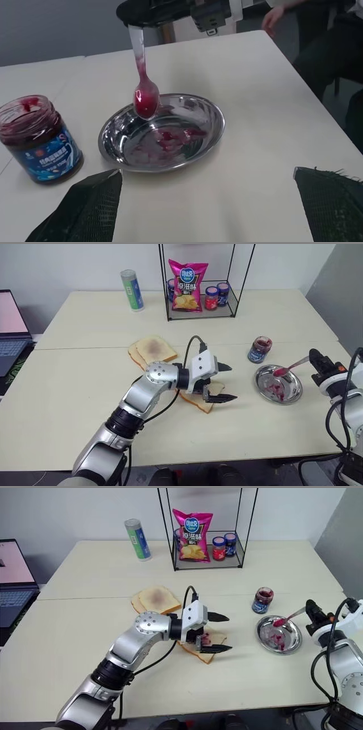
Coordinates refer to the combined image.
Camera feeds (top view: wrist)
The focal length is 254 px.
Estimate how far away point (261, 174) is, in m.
0.242
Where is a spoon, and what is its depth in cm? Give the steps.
Pixel: (145, 101)
Edges: (141, 28), (147, 119)
Size in pixels = sqrt((147 - 141)^2 + (119 - 28)^2) = 91 px
Real size: about 8.9 cm
Distance from the camera = focal length * real size / size in pixels = 254 * 8.9 / 91 = 24.8 cm
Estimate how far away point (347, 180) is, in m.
0.076
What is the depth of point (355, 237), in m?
0.067
